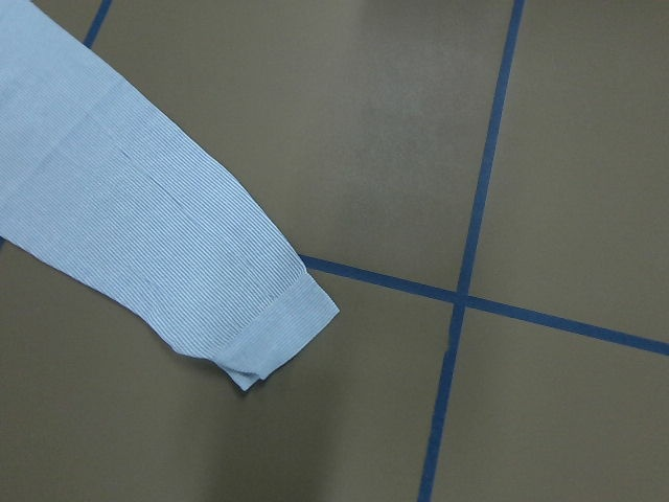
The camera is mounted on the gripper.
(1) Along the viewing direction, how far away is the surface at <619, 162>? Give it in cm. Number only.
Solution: 44
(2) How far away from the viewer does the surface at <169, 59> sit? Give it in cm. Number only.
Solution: 47
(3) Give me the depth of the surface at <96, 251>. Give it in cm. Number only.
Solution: 42
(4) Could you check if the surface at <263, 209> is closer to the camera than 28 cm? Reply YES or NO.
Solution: NO
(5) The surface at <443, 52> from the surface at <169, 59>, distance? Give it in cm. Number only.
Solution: 26
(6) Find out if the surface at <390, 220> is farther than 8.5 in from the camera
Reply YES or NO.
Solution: YES
